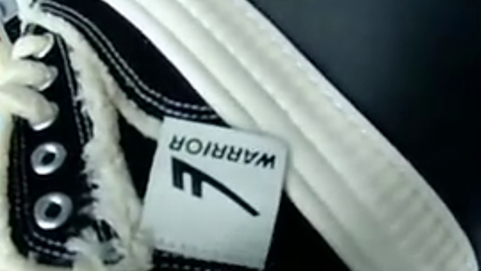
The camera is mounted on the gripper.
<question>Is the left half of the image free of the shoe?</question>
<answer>no</answer>
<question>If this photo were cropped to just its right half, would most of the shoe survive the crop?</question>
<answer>no</answer>
